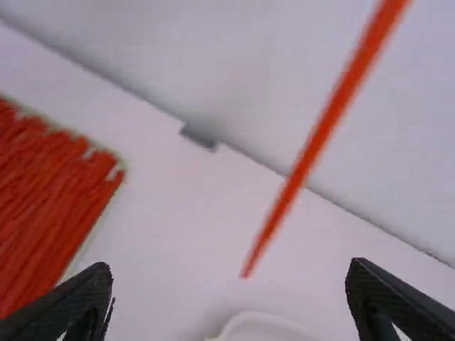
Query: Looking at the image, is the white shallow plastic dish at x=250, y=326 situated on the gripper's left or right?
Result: right
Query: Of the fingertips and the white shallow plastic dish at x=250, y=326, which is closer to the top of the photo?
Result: the fingertips
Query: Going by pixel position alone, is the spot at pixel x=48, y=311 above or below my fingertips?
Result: below
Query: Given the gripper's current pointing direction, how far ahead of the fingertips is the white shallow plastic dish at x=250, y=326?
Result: 137 mm
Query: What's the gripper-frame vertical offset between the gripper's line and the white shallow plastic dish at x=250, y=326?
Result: down: 220 mm
